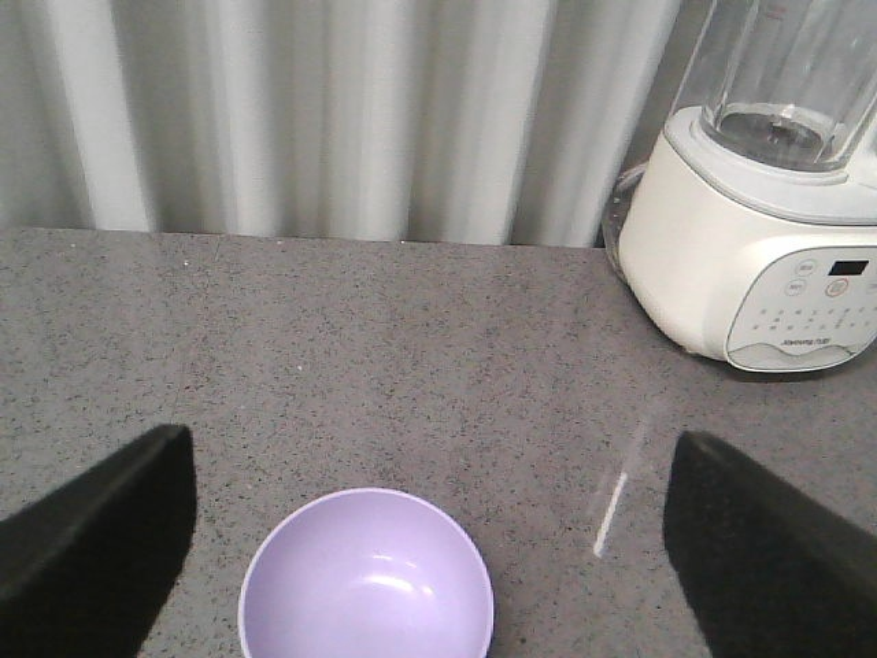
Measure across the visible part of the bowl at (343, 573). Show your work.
Actual span ≈ 13.0 cm
Edges: (247, 573), (487, 573)
Span in pixels = 487 − 247 = 240 px
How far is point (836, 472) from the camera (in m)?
0.546
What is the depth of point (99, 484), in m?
0.093
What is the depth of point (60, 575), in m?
0.080
